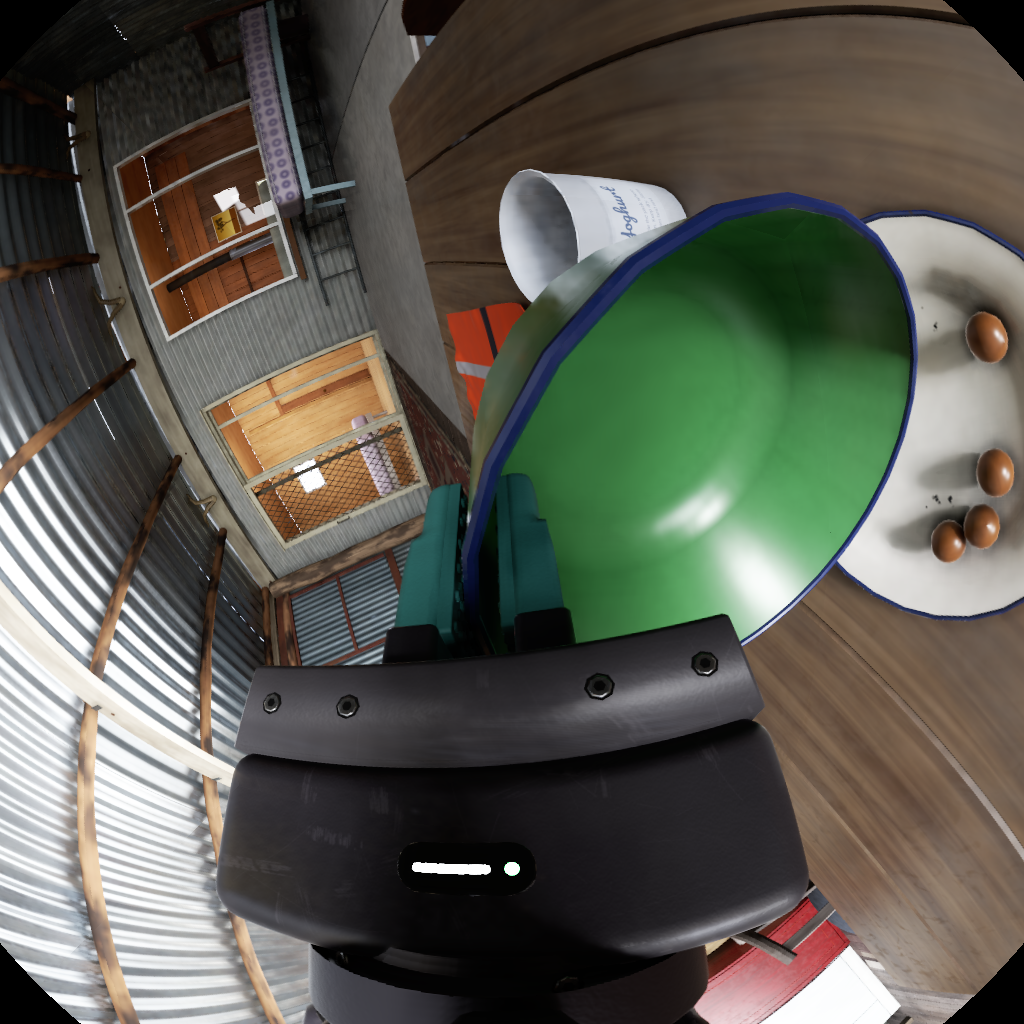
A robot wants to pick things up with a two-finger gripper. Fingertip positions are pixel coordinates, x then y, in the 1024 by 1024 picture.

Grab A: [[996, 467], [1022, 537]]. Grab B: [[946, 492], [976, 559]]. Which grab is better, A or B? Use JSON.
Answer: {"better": "B", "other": "slips"}

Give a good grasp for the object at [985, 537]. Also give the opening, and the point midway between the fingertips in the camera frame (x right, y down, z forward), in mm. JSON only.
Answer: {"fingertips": [[953, 491], [979, 555]], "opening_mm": 43, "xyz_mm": [259, 7, 122]}

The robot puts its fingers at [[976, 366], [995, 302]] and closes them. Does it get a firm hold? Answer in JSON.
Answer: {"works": true}

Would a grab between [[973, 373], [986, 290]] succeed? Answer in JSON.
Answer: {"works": true}

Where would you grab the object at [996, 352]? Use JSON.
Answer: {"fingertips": [[951, 317], [1023, 356]]}

